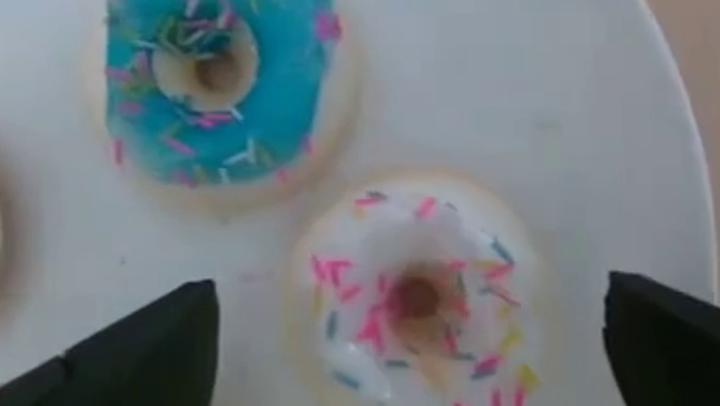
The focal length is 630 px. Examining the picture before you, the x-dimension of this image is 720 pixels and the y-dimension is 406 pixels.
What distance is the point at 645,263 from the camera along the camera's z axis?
0.11 m

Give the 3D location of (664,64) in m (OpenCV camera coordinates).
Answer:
(0.052, -0.024, 0.106)

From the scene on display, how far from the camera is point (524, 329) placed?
0.384ft

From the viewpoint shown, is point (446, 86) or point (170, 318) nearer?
point (170, 318)

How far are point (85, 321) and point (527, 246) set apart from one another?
8.6cm

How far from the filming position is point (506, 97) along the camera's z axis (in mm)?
118

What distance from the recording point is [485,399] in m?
0.12

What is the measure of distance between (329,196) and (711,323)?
6.8cm

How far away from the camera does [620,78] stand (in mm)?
110

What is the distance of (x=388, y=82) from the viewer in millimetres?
122

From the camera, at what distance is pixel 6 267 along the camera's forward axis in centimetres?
12.1

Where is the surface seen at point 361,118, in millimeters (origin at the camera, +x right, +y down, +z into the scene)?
(0, -17, 123)

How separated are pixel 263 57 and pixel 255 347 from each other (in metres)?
0.06

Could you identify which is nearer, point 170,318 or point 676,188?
point 170,318

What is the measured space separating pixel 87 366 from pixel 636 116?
0.09 m

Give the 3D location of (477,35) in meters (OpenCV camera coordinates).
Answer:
(0.022, -0.032, 0.118)

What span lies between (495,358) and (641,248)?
3.3 cm

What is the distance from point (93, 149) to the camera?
0.12m

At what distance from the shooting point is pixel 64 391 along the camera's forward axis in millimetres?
66
